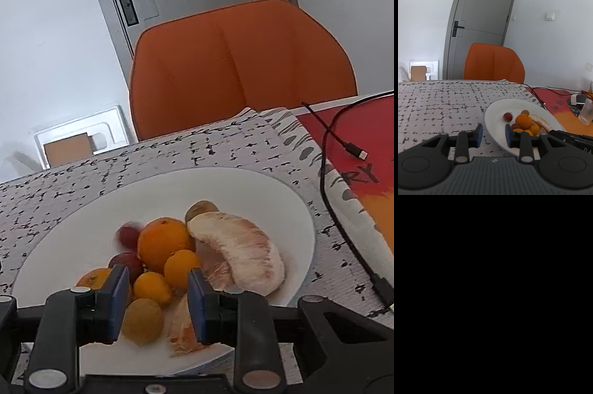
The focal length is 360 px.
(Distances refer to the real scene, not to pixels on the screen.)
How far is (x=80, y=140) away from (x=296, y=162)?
1513mm

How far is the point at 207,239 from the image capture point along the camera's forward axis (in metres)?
0.233

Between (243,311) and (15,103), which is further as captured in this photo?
(15,103)

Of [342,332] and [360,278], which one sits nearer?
[342,332]

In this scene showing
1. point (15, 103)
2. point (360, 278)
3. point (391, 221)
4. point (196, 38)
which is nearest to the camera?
point (360, 278)

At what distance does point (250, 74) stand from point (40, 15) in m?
1.231

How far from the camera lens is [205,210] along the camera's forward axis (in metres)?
0.272

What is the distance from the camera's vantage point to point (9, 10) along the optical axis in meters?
1.403

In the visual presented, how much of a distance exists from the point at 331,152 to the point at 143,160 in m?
0.227

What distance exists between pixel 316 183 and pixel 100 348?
0.719 feet

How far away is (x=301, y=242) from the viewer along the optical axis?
0.207 m

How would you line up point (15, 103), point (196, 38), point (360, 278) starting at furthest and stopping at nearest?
point (15, 103)
point (196, 38)
point (360, 278)

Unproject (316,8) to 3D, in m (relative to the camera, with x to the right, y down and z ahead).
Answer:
(0.521, -0.776, 1.322)

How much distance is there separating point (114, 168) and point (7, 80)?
1.486m

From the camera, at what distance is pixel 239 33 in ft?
2.415

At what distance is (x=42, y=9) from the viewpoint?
1426 mm

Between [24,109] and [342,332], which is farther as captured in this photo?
[24,109]

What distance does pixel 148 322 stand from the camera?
0.197 meters

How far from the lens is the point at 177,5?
1.478 metres

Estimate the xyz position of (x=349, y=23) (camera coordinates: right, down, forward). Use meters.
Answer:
(0.561, -0.609, 1.116)

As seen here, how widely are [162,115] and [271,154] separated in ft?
1.165

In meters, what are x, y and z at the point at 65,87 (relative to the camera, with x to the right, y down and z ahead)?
(-0.626, -0.530, 1.621)

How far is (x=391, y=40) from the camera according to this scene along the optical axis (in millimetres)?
901
